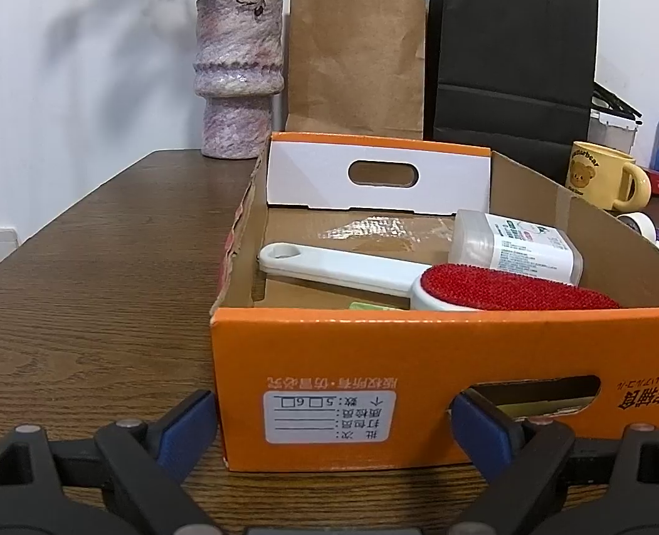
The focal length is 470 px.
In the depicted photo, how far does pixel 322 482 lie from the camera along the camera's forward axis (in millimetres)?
163

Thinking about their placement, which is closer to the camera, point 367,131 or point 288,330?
point 288,330

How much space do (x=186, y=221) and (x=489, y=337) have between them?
33.5 cm

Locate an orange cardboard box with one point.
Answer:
(471, 388)

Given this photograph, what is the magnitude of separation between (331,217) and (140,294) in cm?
19.9

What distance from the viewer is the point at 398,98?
654mm

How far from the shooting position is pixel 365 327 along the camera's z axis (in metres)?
0.134

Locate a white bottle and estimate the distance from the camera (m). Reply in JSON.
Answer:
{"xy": [518, 246], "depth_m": 0.274}

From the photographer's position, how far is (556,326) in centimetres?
14.0

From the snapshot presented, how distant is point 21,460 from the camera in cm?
7.2

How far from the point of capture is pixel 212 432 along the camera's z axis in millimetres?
134

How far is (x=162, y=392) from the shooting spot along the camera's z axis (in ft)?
0.668

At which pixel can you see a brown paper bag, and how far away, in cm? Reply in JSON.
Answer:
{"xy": [355, 62], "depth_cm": 64.7}

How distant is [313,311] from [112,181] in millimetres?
504

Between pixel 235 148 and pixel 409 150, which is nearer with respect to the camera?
pixel 409 150

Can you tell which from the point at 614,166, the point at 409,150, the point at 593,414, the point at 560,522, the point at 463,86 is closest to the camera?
the point at 560,522

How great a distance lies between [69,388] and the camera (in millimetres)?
198

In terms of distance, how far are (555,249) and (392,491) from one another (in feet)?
0.625

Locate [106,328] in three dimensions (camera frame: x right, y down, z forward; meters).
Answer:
(-0.129, 0.034, 0.247)

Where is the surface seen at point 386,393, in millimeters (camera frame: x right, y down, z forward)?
(18, 41, 146)

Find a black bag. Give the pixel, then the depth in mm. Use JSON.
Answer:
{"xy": [511, 56], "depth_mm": 597}
